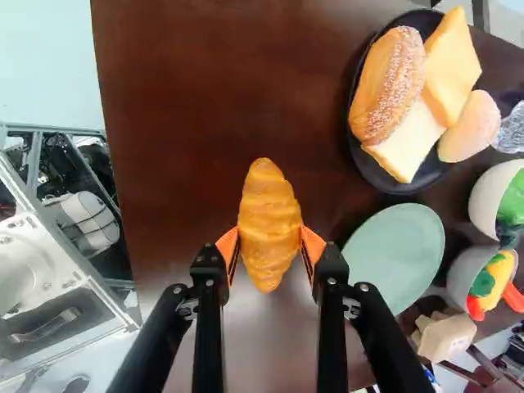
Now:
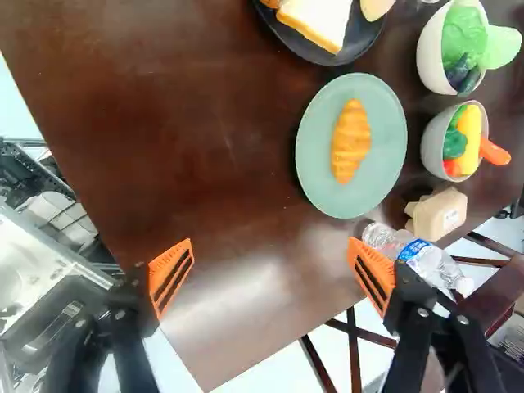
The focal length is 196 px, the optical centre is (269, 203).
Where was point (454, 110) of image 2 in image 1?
[493, 254]
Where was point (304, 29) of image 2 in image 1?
[381, 160]
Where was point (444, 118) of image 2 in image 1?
[481, 257]
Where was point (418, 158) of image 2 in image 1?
[444, 276]
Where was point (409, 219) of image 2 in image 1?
[418, 331]
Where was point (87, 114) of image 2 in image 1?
[166, 197]
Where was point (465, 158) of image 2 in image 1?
[488, 298]
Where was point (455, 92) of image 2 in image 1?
[498, 240]
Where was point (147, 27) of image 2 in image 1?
[245, 134]
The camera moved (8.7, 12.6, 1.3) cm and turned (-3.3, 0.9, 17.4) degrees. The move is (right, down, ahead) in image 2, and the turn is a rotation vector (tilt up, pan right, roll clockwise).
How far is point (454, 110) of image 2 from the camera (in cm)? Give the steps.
Match in image 1: (493, 254)
Lens distortion: too large to triangulate
Estimated depth ~ 37.1 cm
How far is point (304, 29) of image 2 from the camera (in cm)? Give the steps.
Match in image 1: (381, 160)
Lens distortion: small
Without the rotation = (381, 160) rotated by (3.3, -0.9, -17.4) degrees = (359, 117)
Parallax in y = 117 - 29 = 88 px
Pixels from centre = 117 - 203 = -86 px
Depth = (focal length * move down - pixels from centre * move ahead) / parallax = (196 * 12.6 - (-86) * 1.3) / 88 = (2469.6 - (-111.8)) / 88 = 2581.4 / 88 = 29.3 cm
